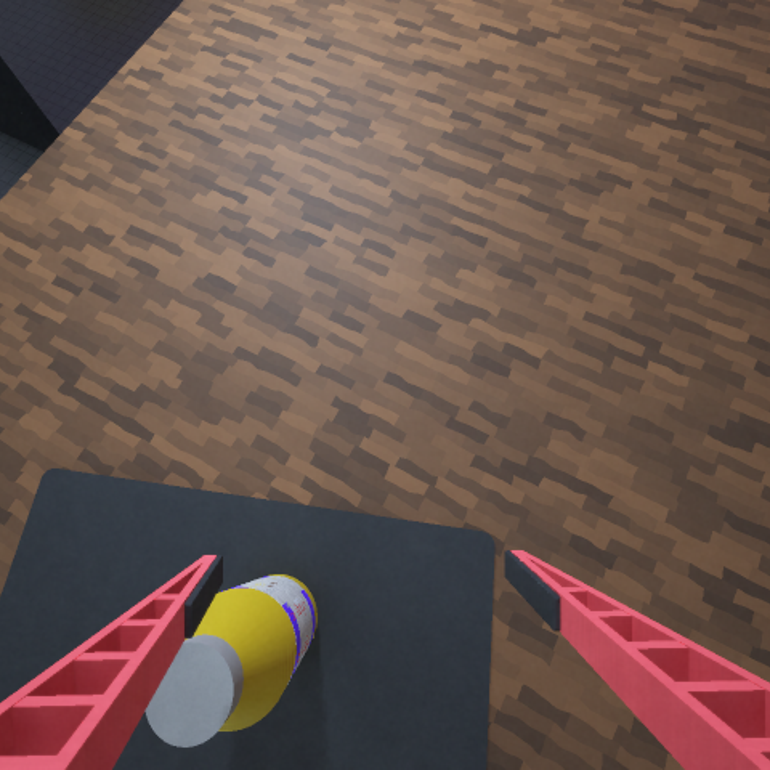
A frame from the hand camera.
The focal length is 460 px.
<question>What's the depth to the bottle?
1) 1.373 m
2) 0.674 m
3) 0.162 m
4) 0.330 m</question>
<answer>3</answer>
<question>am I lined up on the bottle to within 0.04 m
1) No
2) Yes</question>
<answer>1</answer>
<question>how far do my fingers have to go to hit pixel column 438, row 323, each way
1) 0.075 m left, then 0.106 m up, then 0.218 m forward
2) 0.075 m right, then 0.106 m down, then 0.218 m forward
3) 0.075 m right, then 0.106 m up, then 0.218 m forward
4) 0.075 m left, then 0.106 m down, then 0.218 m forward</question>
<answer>3</answer>
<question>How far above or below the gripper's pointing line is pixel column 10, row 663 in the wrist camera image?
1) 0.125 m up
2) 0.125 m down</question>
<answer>2</answer>
